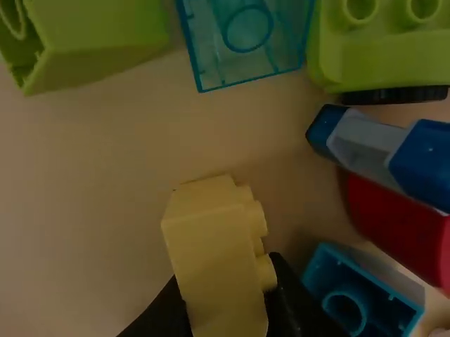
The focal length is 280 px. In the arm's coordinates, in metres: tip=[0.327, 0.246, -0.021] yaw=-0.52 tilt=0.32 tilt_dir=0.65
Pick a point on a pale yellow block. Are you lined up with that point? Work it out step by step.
Pale yellow block: pixel (214, 246)
Going straight down, the gripper lands at: (232, 270)
Gap right in the picture ≈ -0.008 m
Gap up in the picture ≈ 0.022 m
Picture right, in the arm's axes = (cos(yaw), sin(yaw)) = (cos(-0.52), sin(-0.52)) = (0.868, -0.497)
Picture up, in the arm's axes = (-sin(yaw), cos(yaw)) = (0.497, 0.868)
Move = gap right × picture right + gap up × picture up = -0.008 × (0.868, -0.497) + 0.022 × (0.497, 0.868) = (0.004, 0.023) m
Goal = tip + move = (0.327, 0.246) + (0.004, 0.023) = (0.331, 0.269) m
Distance to move = √(0.004² + 0.023²) = 0.023 m
Lined up (within 0.02 m)? 0.023 ≥ 0.02, so no
